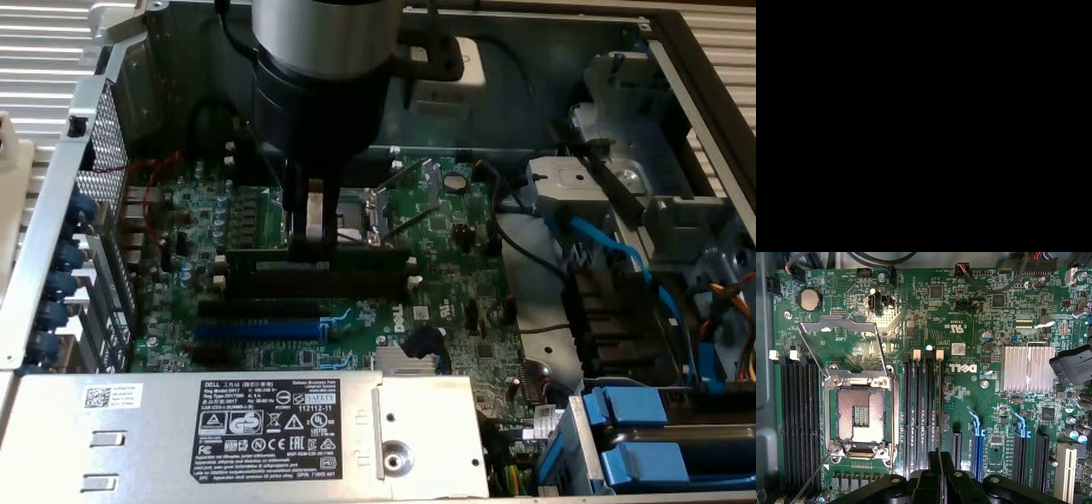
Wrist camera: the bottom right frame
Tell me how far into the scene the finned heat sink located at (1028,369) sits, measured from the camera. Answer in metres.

0.186 metres

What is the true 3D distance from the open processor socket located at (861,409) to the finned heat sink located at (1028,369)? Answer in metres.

0.164 metres

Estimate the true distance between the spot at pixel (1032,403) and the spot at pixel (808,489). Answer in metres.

0.243 metres

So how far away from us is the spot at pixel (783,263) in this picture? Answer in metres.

0.213 metres

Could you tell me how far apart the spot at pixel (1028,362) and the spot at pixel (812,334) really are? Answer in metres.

0.210 metres

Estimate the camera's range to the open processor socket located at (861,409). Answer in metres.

0.208 metres

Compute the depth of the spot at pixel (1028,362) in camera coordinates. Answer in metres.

0.186 metres

